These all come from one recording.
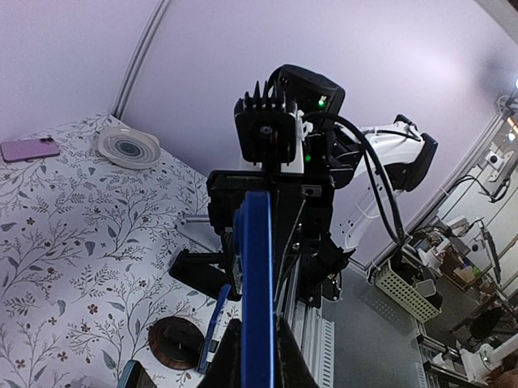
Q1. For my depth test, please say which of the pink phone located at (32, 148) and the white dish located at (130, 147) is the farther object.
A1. white dish

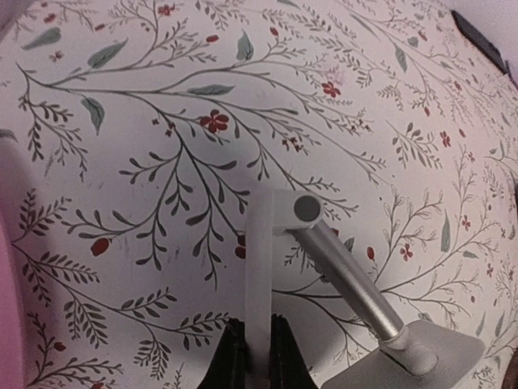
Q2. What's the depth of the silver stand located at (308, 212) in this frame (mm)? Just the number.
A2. 86

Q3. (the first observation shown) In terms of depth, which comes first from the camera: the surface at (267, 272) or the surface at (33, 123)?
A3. surface at (267, 272)

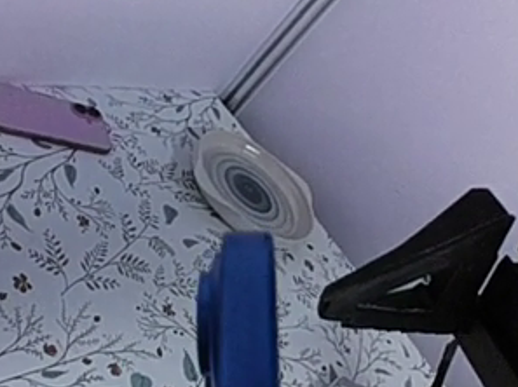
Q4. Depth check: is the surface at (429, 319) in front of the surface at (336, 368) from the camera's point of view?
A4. Yes.

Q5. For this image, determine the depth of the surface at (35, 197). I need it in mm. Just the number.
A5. 513

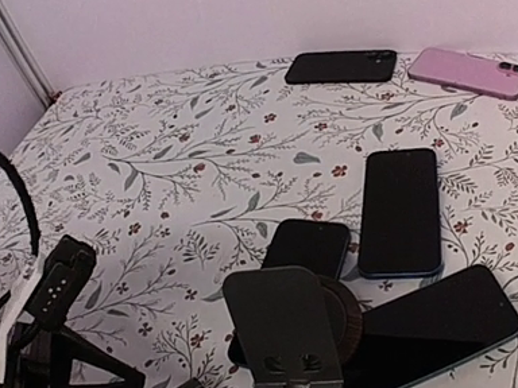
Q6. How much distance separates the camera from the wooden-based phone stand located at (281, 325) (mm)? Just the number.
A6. 299

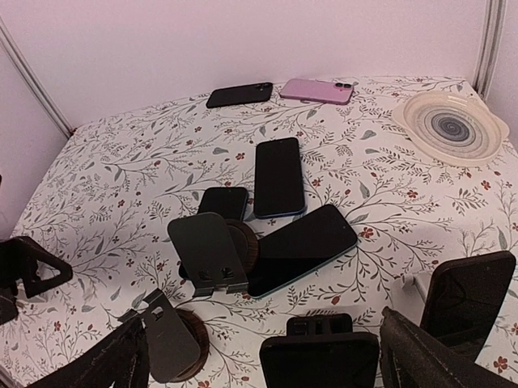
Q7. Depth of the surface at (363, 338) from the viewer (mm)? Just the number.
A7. 132

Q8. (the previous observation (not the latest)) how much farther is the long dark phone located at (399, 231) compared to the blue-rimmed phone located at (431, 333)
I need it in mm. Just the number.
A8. 73

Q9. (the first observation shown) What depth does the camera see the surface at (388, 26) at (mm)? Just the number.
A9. 589

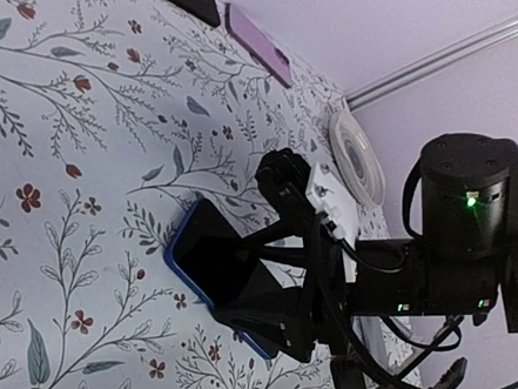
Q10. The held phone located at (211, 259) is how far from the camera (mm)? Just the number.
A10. 310

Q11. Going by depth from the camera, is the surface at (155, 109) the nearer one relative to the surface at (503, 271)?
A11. No.

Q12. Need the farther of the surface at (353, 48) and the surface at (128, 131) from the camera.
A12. surface at (353, 48)

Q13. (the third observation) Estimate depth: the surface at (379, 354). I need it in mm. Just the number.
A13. 714

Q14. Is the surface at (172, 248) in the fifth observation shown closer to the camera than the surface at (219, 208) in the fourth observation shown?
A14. Yes.

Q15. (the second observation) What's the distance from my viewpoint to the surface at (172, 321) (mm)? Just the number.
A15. 123

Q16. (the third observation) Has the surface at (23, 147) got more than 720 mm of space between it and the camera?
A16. No.

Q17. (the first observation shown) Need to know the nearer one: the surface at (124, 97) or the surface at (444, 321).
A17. surface at (124, 97)

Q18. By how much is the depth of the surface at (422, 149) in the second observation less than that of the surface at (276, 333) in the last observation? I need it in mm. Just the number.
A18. 80

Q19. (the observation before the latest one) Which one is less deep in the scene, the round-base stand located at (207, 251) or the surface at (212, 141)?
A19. round-base stand located at (207, 251)

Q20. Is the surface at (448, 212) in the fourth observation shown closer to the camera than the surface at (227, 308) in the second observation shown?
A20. No.

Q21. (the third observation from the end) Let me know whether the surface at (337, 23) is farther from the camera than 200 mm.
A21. Yes.

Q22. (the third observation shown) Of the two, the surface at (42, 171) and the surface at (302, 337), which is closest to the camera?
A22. surface at (42, 171)

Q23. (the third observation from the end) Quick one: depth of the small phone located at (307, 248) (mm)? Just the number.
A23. 399

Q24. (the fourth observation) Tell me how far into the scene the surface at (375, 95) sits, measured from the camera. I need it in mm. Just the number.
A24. 537

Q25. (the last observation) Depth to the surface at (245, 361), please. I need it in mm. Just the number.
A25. 309

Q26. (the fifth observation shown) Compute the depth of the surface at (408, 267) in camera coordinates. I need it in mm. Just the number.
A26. 279

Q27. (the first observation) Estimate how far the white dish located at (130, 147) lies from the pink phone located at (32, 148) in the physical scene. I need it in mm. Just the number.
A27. 280

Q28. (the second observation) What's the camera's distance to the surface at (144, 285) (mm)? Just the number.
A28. 124

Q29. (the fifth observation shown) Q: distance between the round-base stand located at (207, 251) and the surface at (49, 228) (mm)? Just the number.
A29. 440

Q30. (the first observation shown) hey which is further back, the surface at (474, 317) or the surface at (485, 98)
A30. surface at (474, 317)

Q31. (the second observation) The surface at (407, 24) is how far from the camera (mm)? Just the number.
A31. 256

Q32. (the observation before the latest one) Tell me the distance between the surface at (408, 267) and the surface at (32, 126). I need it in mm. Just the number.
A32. 987

